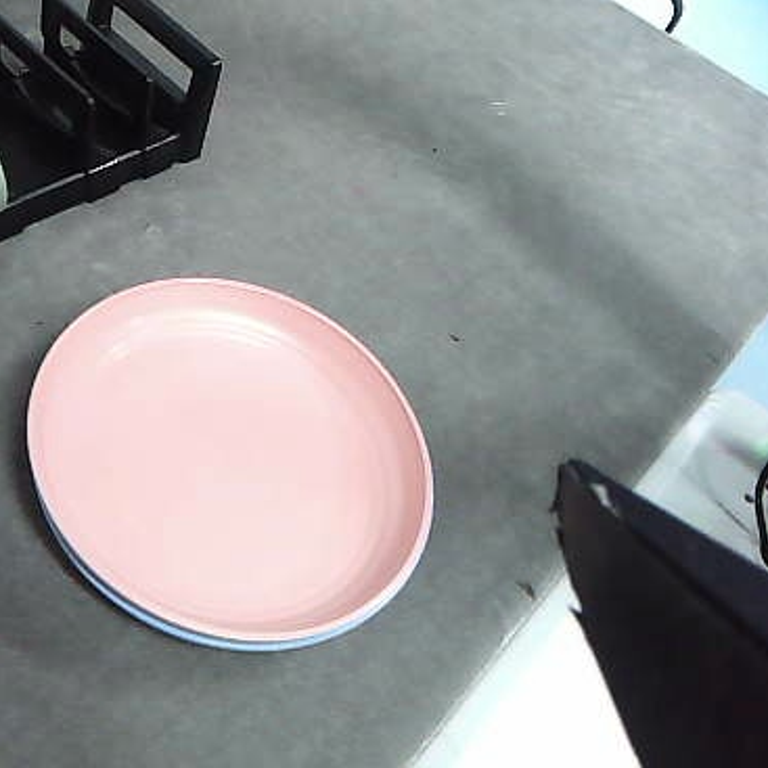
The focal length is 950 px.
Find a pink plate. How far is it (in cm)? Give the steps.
Position in the image: (233, 463)
Opposite edges: (42, 366), (420, 555)
Apparent span = √((420 − 42)² + (555 − 366)²) = 423 px
Physical span ≈ 20.0 cm
Depth = focal length × physical span / apparent span = 950 × 20.0 / 423 = 44.9 cm
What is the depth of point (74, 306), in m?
0.541
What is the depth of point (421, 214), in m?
0.668
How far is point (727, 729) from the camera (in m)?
0.086
